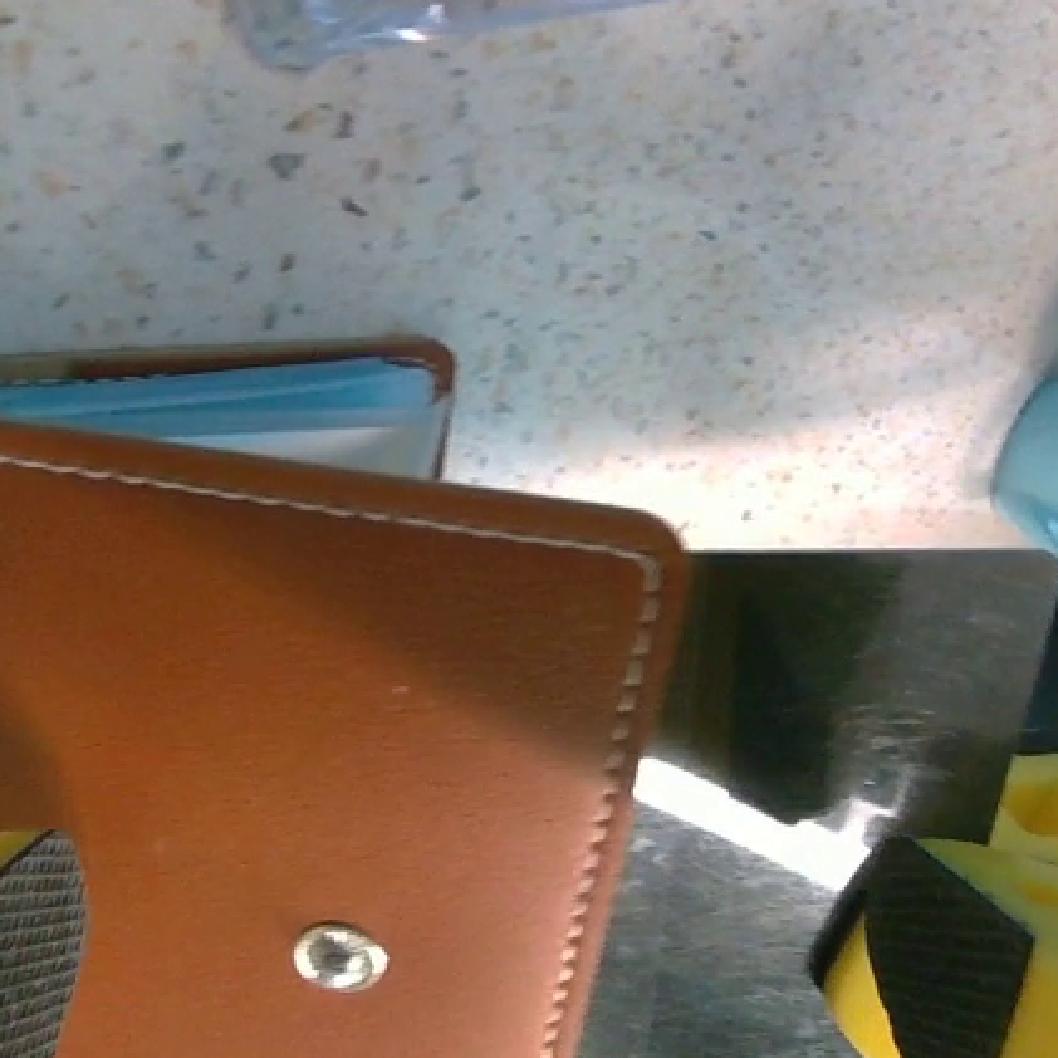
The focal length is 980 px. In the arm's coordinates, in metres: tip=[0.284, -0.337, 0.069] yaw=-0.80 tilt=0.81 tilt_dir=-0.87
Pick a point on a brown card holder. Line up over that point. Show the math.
Brown card holder: pixel (262, 730)
Spot straight below the gripper: (459, 872)
Error right in the picture ≈ -0.010 m
Error up in the picture ≈ 0.014 m
Picture right, in the arm's axes = (cos(yaw), sin(yaw)) = (cos(-0.80), sin(-0.80)) = (0.697, -0.717)
Picture up, in the arm's axes = (-sin(yaw), cos(yaw)) = (0.717, 0.697)
Move = error right · picture right + error up · picture up = -0.010 · (0.697, -0.717) + 0.014 · (0.717, 0.697) = (0.003, 0.017) m
Target = tip + move = (0.284, -0.337) + (0.003, 0.017) = (0.287, -0.320) m
Distance to move = √(0.003² + 0.017²) = 0.017 m
Lined up before the move (within 0.02 m)? 0.017 < 0.02, so yes
